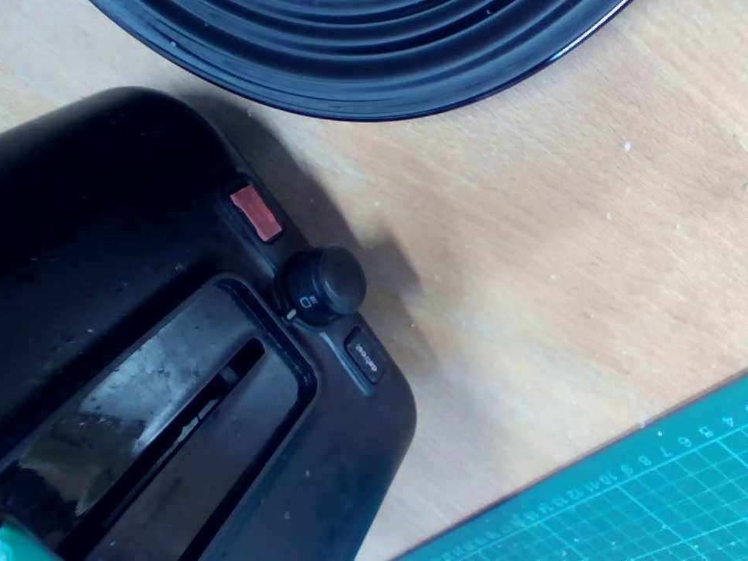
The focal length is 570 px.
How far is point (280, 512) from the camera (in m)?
0.233
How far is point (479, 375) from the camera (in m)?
0.360
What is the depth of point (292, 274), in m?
0.262
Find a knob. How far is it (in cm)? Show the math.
Position in the image: (324, 284)
Edges: (287, 298), (361, 269)
Size in pixels = √((361 - 287)² + (298 - 269)²) = 79 px
Physical size ≈ 3.7 cm
Depth = focal length · physical size / size in pixels = 570 · 3.7 / 79 = 26.7 cm
